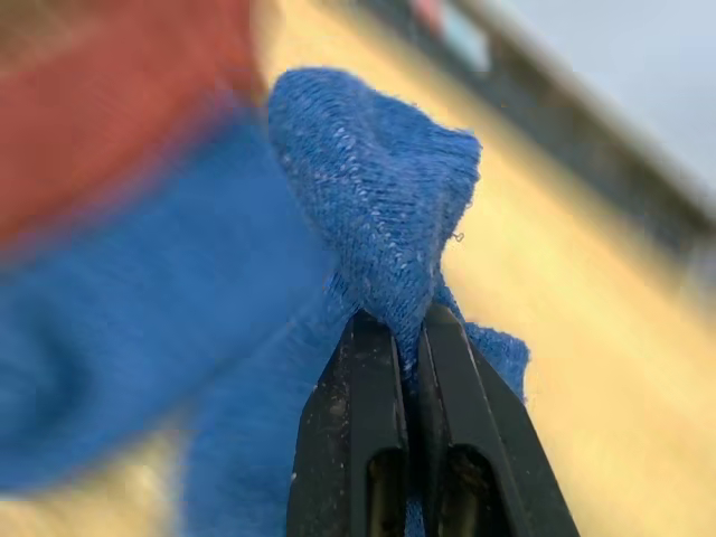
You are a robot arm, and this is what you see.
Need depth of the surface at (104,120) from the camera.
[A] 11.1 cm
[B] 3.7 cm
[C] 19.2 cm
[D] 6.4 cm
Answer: [C]
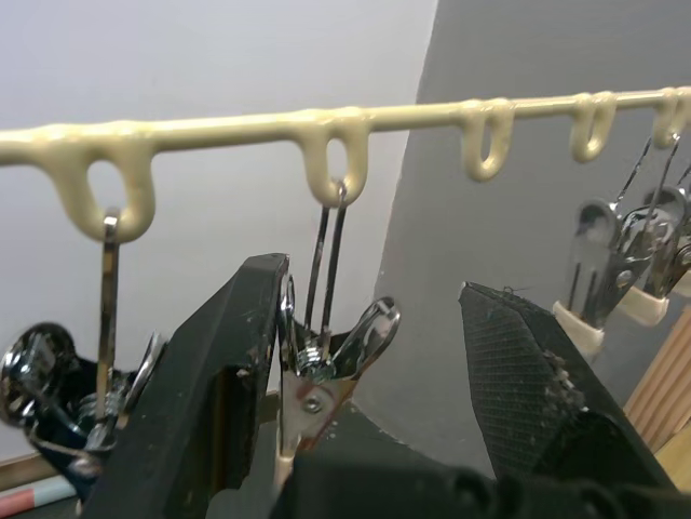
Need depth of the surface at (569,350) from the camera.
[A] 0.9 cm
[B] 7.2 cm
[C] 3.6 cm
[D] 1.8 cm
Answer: [B]
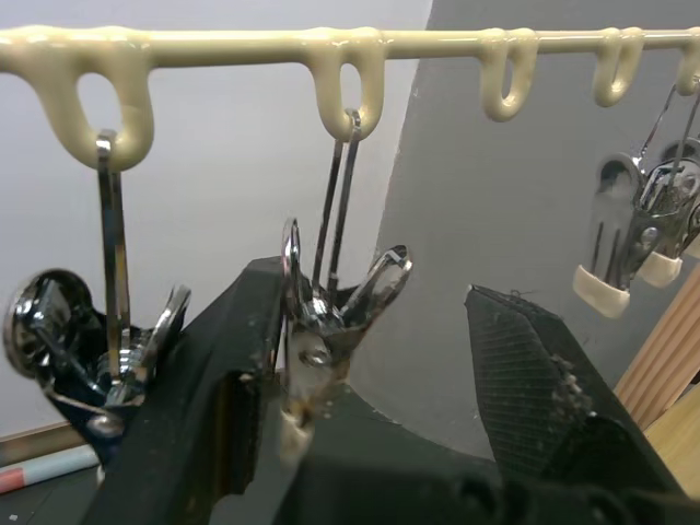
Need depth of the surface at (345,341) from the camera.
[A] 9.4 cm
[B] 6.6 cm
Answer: [A]
